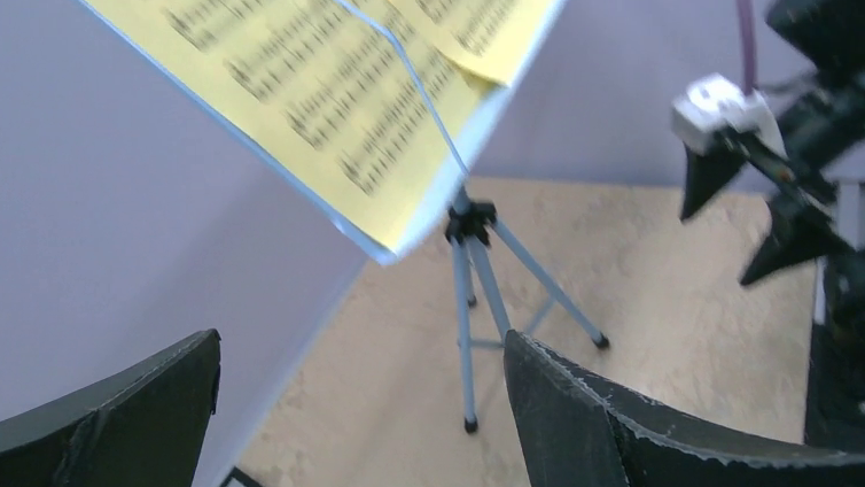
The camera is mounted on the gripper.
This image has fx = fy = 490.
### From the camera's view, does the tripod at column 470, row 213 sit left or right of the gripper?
right

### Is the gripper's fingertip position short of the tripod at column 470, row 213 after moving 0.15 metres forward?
yes

